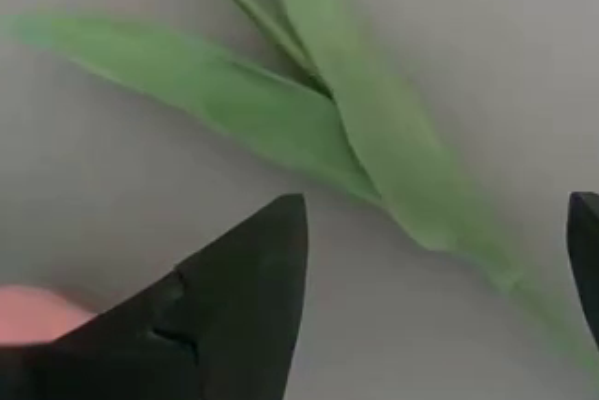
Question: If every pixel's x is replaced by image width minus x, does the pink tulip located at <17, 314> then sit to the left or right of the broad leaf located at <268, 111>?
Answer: right

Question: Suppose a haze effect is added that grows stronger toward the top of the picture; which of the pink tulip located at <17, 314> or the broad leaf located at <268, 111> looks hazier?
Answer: the broad leaf

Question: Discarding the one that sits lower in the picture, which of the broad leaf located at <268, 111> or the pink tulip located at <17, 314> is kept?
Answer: the broad leaf

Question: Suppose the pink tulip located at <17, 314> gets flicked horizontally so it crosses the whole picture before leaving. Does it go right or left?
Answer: right

